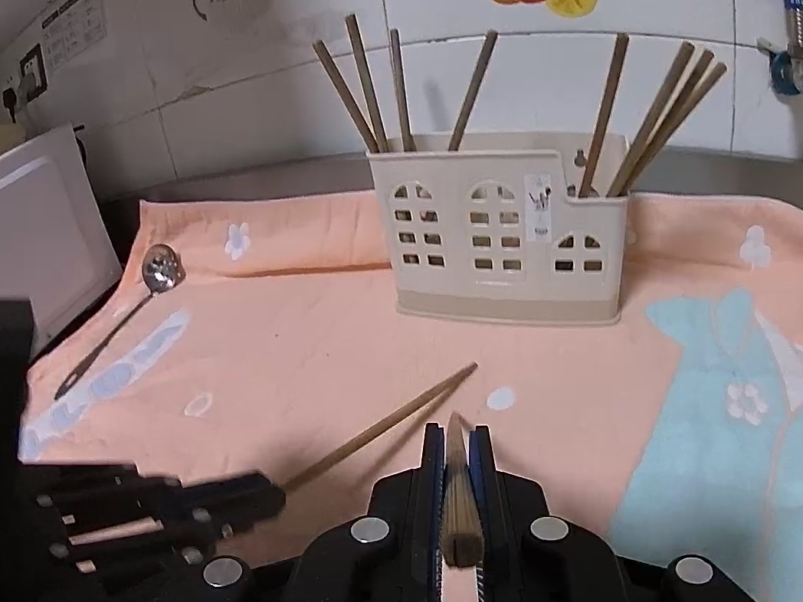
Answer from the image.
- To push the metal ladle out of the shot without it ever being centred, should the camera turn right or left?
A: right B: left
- A
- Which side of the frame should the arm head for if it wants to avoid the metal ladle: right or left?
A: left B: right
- B
